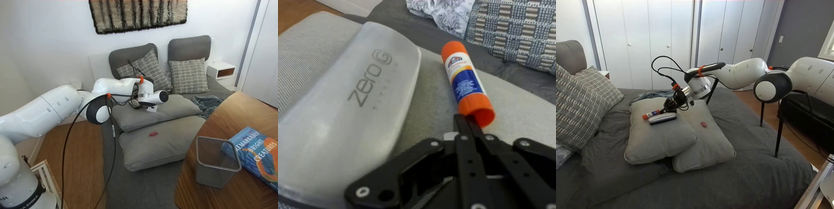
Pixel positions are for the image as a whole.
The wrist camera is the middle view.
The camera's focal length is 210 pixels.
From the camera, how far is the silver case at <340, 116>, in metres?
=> ~0.118 metres
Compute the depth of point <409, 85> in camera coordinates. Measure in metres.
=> ~0.161 metres
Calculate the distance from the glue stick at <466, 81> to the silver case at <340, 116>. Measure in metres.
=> ~0.109 metres
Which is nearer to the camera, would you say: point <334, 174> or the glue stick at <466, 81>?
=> point <334, 174>
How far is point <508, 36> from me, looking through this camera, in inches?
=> ~22.3 inches
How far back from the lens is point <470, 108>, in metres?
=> ~0.162 metres
